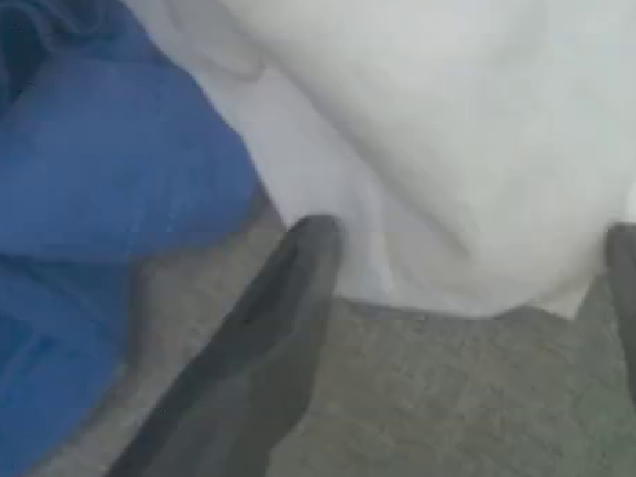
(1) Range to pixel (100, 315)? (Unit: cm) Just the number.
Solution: 12.2
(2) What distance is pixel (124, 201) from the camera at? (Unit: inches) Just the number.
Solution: 4.5
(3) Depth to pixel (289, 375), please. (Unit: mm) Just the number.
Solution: 91
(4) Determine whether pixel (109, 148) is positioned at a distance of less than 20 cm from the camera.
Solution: Yes.
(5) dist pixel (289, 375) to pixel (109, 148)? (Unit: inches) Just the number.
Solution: 1.9
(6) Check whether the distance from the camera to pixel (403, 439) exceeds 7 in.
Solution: No.
